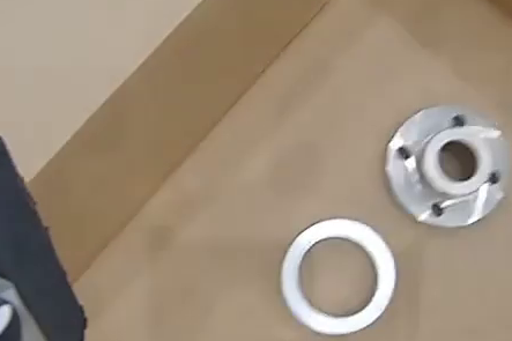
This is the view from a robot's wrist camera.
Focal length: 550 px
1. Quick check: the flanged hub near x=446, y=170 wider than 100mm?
No
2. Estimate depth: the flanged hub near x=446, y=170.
Close to 24.6cm.
